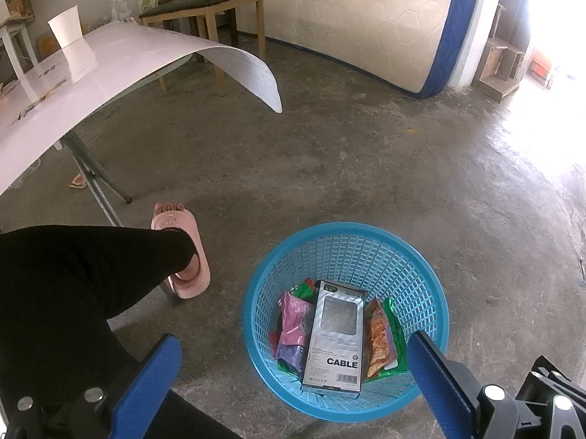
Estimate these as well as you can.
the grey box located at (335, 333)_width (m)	0.08
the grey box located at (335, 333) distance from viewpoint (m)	0.40
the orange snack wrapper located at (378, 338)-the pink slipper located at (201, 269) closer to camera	orange snack wrapper
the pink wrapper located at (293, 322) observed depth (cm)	40
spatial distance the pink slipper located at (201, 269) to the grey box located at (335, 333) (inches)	12
